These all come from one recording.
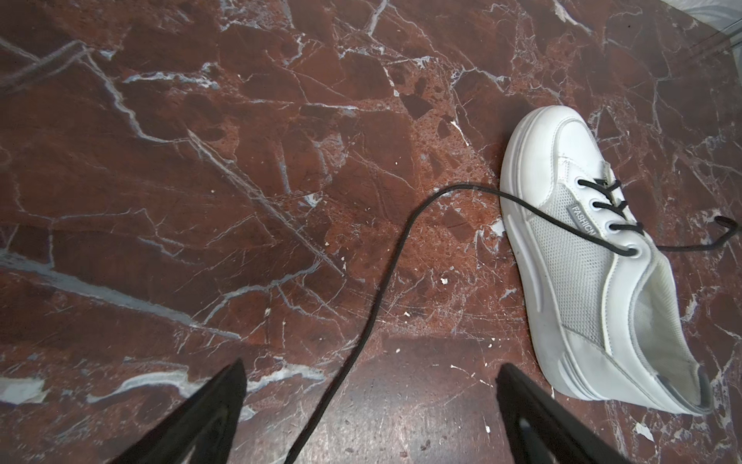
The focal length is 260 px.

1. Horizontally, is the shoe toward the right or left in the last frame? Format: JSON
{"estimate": "right"}
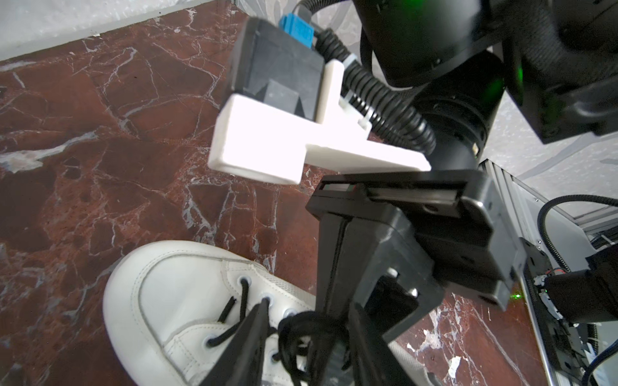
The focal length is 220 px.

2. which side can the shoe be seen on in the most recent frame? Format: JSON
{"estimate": "left"}
